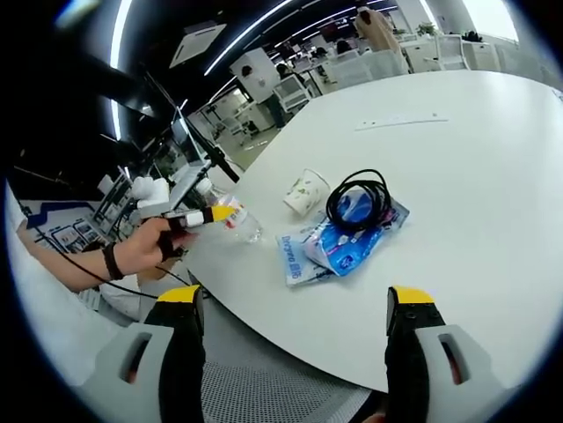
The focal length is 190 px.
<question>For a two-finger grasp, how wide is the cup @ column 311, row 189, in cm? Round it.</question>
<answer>8 centimeters</answer>
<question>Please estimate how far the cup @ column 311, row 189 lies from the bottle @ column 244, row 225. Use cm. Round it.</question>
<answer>16 centimeters</answer>
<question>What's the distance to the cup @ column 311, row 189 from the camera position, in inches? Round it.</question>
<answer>14 inches</answer>
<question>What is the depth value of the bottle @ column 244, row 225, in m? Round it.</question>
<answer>0.38 meters</answer>
